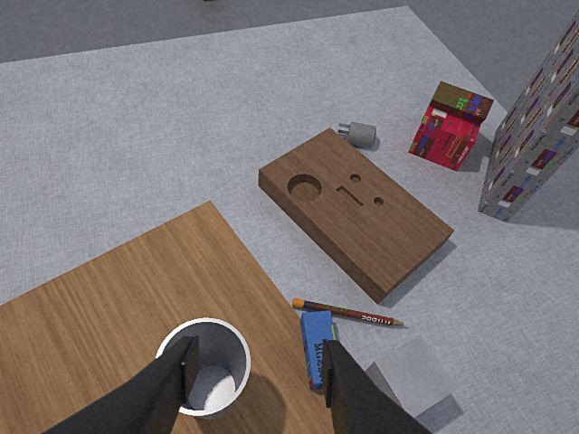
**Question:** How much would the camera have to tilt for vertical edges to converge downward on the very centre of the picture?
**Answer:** approx. 34°

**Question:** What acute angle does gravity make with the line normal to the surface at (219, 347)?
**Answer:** approx. 83°

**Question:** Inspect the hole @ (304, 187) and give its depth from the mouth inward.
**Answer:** approx. 0.016 metres

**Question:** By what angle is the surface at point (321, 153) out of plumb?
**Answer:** approx. 90°

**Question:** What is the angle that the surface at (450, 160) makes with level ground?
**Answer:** approx. 90°

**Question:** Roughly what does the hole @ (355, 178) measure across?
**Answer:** approx. 0.014 metres

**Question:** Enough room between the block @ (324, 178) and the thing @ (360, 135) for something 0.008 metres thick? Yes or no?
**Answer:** yes

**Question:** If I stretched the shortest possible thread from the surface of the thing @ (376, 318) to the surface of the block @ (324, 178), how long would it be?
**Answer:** approx. 0.014 metres

